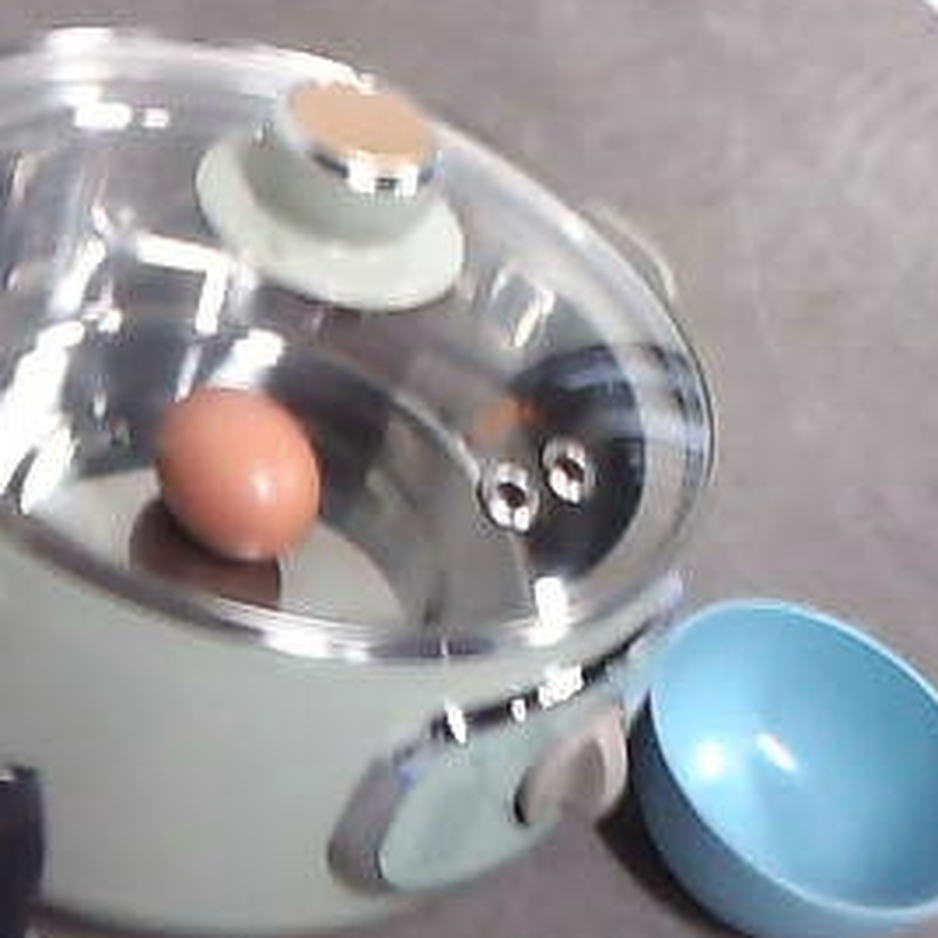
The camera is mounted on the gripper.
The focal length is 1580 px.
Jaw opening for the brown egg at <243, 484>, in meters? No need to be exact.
0.04 m
